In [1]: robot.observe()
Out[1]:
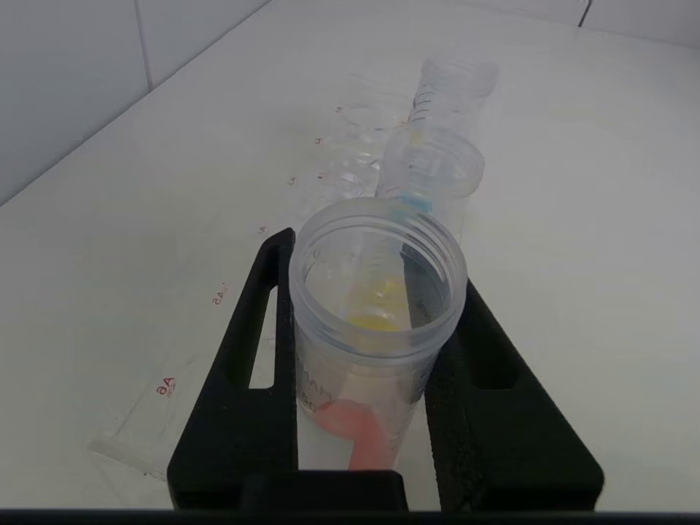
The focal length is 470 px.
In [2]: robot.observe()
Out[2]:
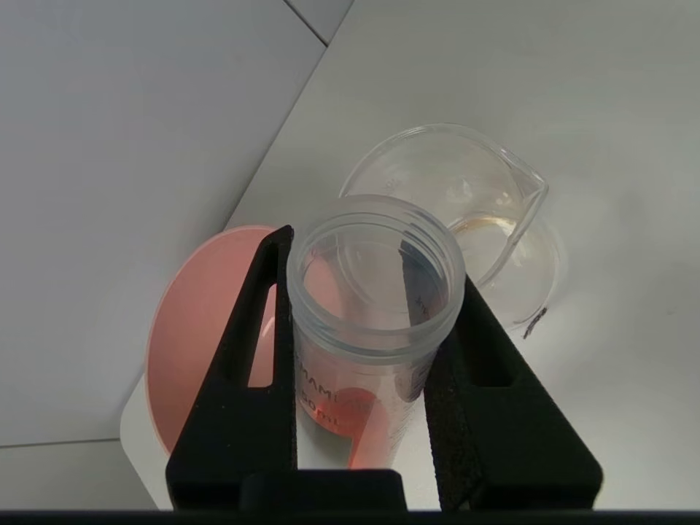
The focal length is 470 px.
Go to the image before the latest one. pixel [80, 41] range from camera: 30.2 cm
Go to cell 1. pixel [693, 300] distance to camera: 30.2 cm
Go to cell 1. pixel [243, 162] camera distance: 33.6 cm
